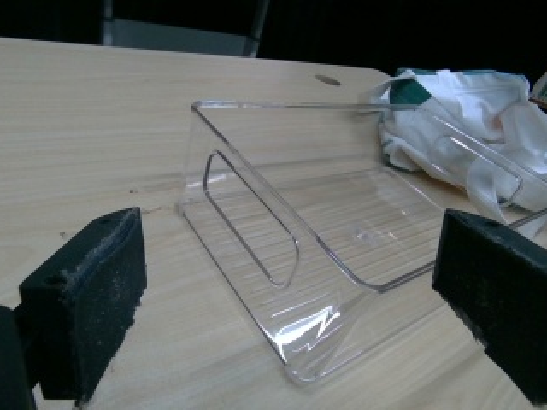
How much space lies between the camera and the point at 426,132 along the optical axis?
416mm

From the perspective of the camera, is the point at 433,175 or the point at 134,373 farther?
the point at 433,175

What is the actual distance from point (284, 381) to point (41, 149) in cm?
24.4

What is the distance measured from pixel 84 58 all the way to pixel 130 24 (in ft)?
3.478

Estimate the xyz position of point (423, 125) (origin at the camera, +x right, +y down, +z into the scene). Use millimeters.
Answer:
(167, -89, 420)

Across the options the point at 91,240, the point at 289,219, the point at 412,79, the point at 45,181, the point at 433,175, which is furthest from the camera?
the point at 412,79

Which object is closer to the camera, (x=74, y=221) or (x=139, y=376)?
(x=139, y=376)

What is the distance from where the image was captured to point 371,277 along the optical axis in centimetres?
27.1

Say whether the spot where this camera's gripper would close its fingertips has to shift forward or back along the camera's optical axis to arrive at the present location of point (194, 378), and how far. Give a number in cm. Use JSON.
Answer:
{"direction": "forward", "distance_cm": 6.3}

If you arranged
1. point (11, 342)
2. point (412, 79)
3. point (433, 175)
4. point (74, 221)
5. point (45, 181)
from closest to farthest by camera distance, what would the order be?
point (11, 342), point (74, 221), point (45, 181), point (433, 175), point (412, 79)

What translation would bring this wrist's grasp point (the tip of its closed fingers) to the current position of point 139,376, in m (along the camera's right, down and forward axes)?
(-0.067, 0.072, 0.056)

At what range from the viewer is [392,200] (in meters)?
0.370

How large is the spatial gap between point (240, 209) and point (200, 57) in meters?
0.355

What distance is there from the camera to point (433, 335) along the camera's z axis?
244 millimetres

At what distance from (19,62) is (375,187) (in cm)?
39.4

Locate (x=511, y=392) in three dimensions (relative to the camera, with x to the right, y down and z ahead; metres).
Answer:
(0.142, 0.112, 0.226)

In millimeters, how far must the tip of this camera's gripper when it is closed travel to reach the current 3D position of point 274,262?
144

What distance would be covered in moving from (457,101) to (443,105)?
25mm

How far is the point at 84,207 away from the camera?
0.243 meters

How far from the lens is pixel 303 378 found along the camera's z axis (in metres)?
0.190

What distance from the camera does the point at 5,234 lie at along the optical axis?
0.208 m

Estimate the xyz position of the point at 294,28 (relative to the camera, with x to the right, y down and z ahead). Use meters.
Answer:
(0.087, -0.727, 1.523)

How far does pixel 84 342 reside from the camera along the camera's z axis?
0.215ft

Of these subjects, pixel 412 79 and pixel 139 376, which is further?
pixel 412 79

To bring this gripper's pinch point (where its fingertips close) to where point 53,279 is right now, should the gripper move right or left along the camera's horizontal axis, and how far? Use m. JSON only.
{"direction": "left", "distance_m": 0.043}

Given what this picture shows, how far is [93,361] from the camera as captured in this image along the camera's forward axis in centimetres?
6.9

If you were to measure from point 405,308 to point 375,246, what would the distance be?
0.060m
